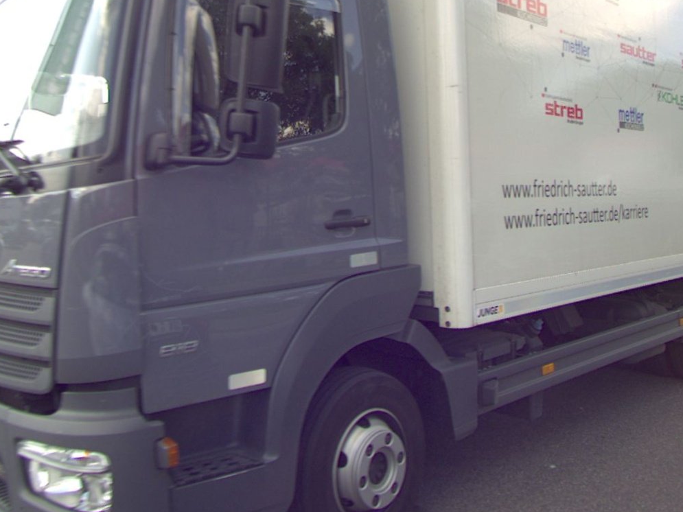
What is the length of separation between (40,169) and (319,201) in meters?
1.06

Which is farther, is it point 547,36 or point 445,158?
point 547,36

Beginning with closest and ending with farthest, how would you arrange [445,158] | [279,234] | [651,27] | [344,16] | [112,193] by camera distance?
1. [112,193]
2. [279,234]
3. [344,16]
4. [445,158]
5. [651,27]

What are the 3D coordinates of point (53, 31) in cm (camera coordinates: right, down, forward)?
(-173, -130, 385)

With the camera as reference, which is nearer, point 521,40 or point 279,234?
point 279,234

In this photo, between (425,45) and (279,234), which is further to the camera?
(425,45)

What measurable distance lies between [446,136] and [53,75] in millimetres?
2453

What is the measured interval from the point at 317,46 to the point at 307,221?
90 centimetres

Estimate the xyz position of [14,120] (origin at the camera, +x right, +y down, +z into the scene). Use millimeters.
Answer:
(-1320, -522, 2583)

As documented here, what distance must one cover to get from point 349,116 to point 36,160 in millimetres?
1288

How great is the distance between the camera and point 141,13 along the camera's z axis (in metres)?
2.16

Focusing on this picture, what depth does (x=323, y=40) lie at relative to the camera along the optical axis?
302 cm

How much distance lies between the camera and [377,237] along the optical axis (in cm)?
297

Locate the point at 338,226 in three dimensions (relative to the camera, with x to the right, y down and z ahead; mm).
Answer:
(-17, -117, 2774)

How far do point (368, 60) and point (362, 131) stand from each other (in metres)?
0.30

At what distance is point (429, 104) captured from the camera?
3.21m

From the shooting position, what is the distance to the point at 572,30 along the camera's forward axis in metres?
3.87

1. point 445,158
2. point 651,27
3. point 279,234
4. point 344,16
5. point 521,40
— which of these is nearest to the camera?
point 279,234

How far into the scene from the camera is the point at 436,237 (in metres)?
3.24

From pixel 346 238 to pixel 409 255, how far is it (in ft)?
2.06

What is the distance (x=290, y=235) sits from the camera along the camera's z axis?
8.47 feet

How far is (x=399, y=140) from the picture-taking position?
318 cm

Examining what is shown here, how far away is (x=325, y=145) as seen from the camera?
274 centimetres
